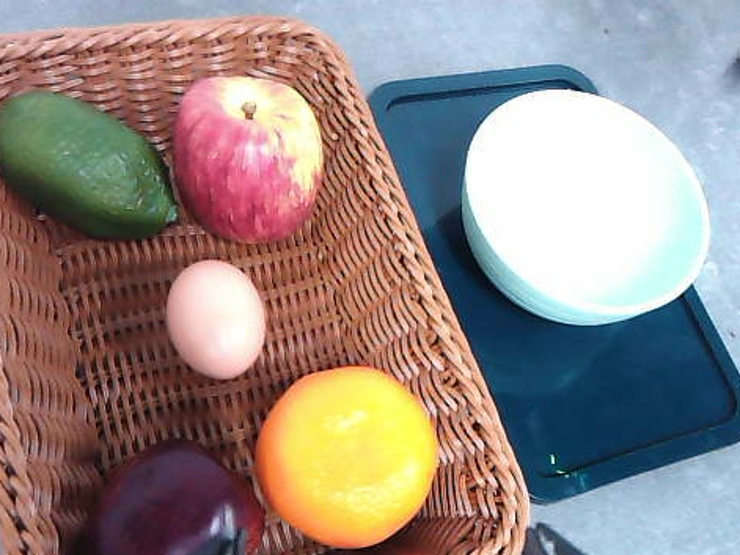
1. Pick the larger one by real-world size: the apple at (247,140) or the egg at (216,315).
the apple
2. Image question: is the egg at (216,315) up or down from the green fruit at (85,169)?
down
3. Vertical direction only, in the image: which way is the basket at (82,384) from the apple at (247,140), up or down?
down
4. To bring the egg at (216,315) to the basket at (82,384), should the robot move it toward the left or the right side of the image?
left
